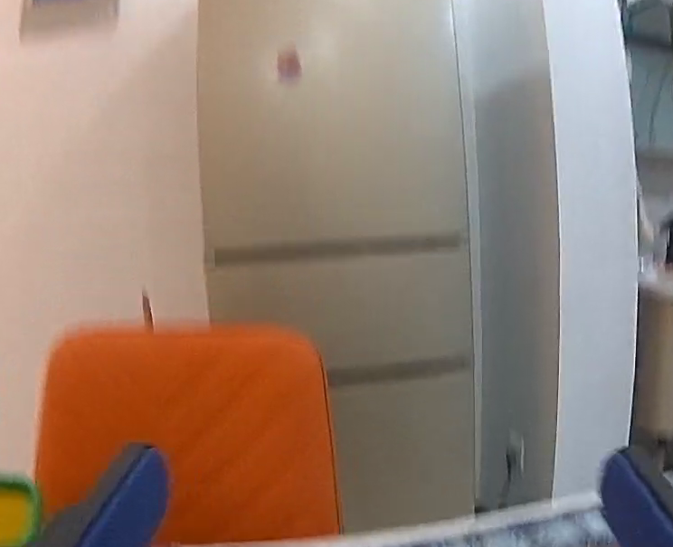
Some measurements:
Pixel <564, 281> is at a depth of 120.7 cm.
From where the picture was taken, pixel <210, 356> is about 55.7 cm away.
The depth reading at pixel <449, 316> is 108.5 cm.
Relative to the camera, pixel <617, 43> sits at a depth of 118.7 cm.
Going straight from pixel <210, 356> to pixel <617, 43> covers 123.7 cm.
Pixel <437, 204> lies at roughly 106.7 cm from the camera.
